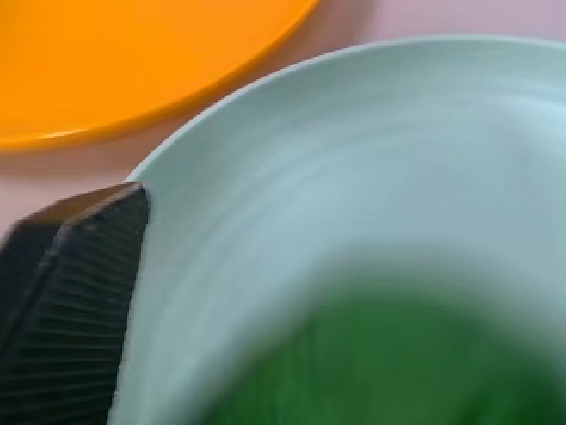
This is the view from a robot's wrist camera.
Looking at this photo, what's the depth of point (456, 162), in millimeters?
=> approximately 187 millimeters
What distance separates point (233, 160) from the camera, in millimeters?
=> approximately 182 millimeters
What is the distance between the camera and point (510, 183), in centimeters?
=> approximately 18.2 centimeters
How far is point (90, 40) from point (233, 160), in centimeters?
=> approximately 9.0 centimeters
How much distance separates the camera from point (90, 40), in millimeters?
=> approximately 238 millimeters
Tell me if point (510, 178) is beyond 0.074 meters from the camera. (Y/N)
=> Y
